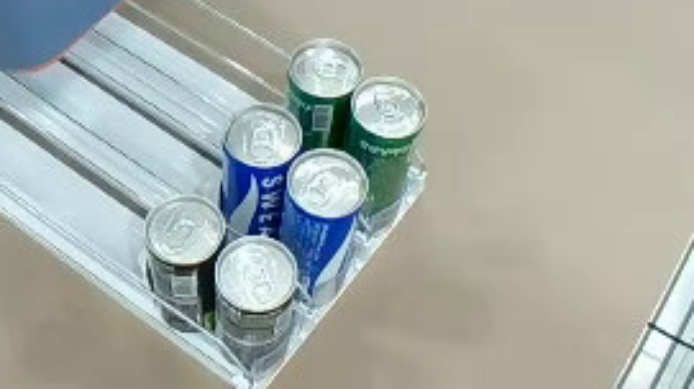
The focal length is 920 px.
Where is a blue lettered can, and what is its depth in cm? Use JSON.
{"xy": [267, 139], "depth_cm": 59.5}
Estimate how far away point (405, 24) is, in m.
0.830
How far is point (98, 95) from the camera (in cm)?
77.0
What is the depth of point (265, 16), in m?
0.823
